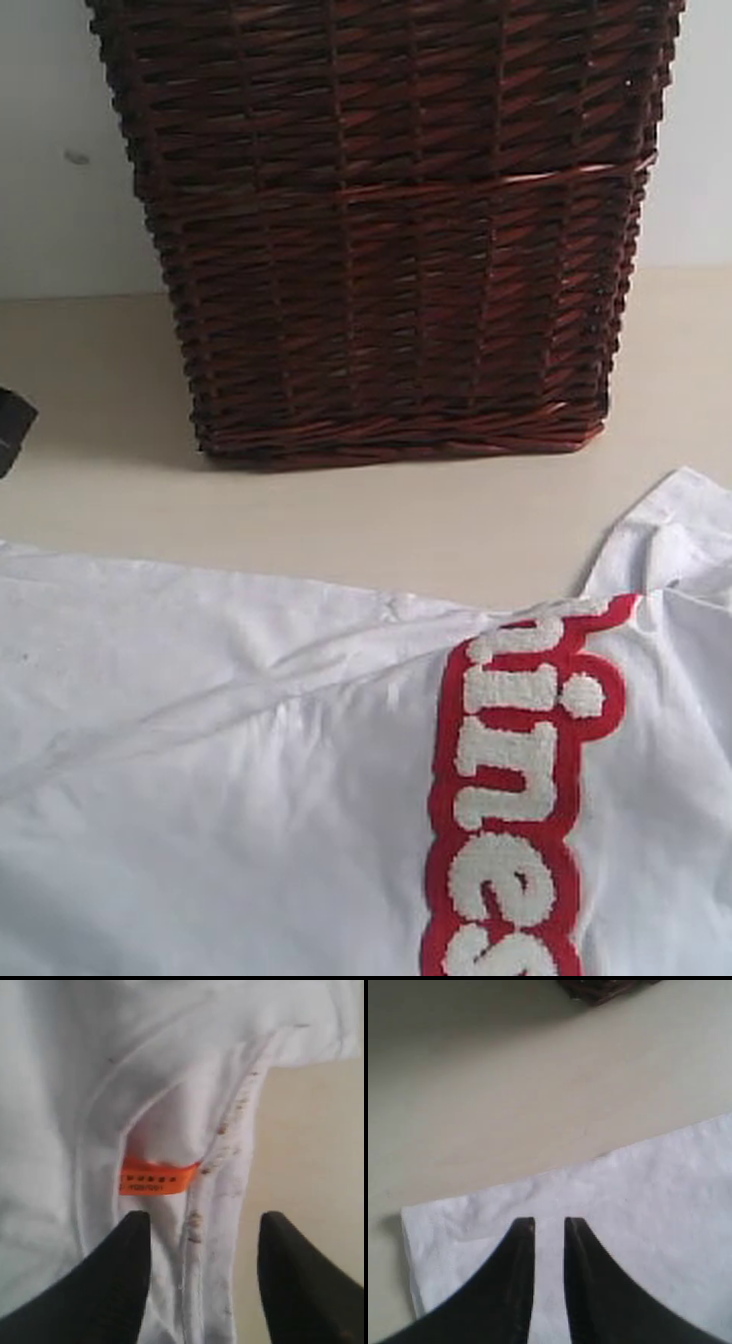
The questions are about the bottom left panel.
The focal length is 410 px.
(1) What is the Euclidean distance from the gripper fingertips to the collar @ 227,1129? A rough figure will do.
Solution: 9 cm
